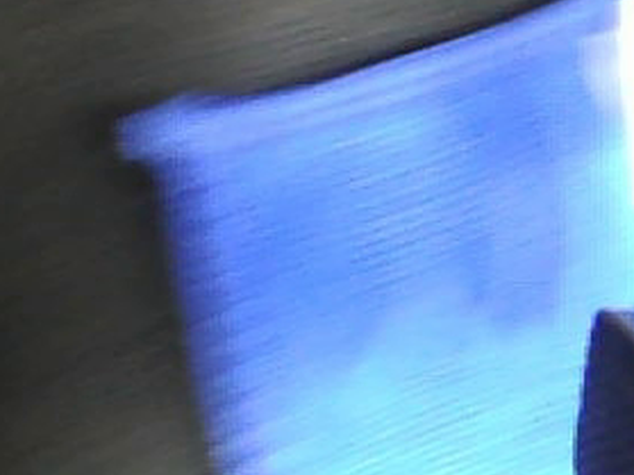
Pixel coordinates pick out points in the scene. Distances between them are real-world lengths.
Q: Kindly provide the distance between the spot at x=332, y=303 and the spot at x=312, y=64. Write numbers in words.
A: three centimetres
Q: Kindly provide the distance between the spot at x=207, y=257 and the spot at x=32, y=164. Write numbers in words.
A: two centimetres
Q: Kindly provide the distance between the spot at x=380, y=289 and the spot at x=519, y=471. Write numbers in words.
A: three centimetres
